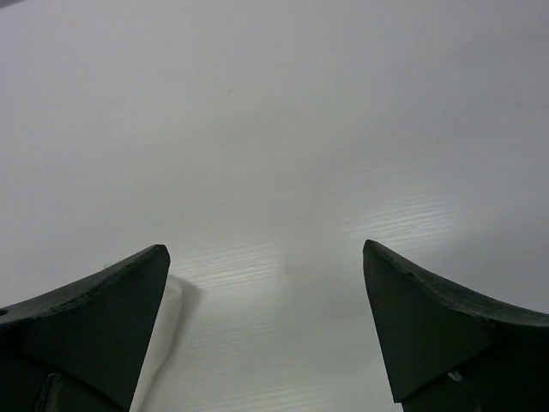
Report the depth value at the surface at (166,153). Approximately 34.2 cm.
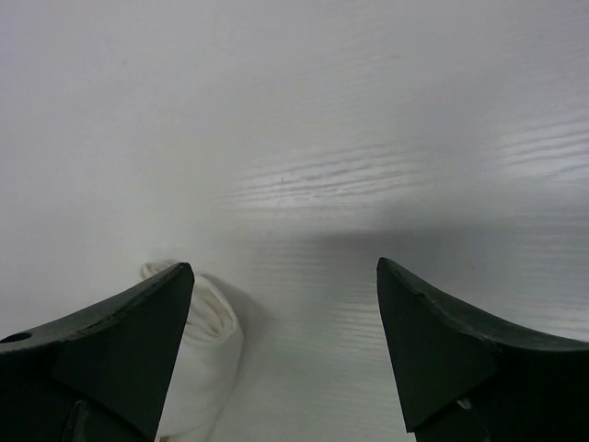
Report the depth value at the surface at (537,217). Approximately 15.8 cm.
